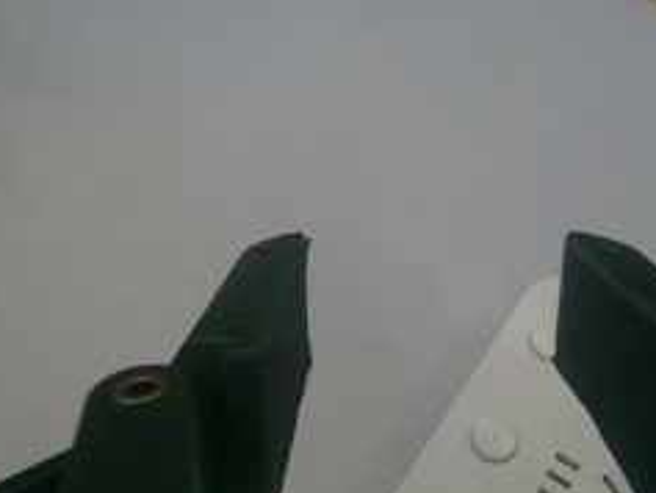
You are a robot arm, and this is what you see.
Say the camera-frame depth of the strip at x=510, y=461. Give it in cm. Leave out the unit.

18

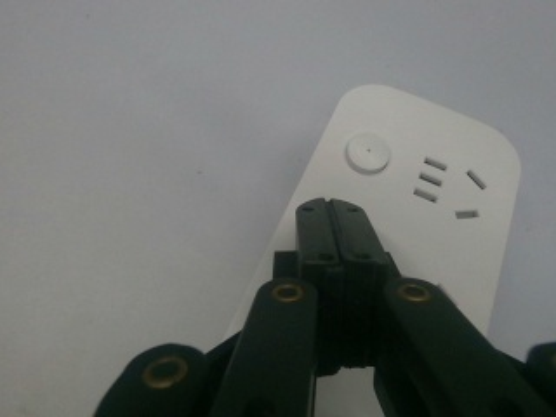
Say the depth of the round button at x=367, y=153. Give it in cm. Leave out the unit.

12

